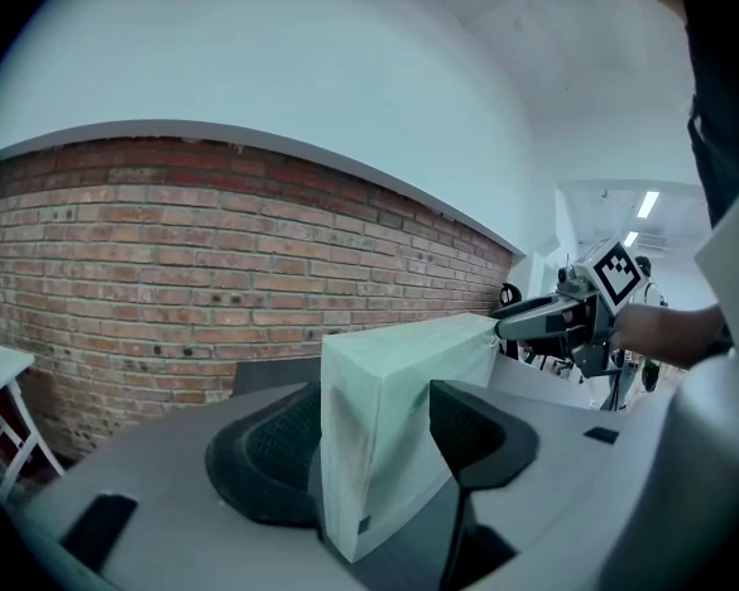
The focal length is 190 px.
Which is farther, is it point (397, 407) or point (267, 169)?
point (267, 169)

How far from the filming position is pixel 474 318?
0.577 feet

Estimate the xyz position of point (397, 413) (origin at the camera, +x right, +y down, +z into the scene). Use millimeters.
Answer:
(14, 60, 88)

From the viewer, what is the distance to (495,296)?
1363 mm

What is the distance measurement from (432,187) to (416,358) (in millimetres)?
743

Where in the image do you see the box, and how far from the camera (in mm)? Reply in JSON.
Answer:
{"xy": [398, 409], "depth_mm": 88}

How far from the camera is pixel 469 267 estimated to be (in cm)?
109.0

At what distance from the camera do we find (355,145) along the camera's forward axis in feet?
1.56

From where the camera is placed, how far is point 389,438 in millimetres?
87

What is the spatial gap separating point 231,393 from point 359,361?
745 millimetres

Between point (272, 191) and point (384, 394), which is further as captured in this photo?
point (272, 191)

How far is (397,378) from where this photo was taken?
0.09 meters

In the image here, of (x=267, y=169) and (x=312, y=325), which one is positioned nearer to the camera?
(x=267, y=169)

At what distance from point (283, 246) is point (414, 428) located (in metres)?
0.61

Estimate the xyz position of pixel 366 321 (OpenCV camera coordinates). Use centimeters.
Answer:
(-1.1, 10.8, 78.9)

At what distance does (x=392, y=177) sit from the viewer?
567mm

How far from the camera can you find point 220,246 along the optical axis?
0.48m

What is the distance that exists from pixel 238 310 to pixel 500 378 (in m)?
1.01
